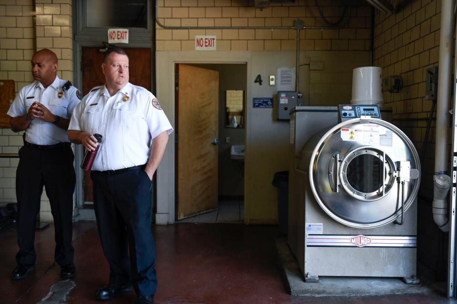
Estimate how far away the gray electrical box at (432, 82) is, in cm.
327.0
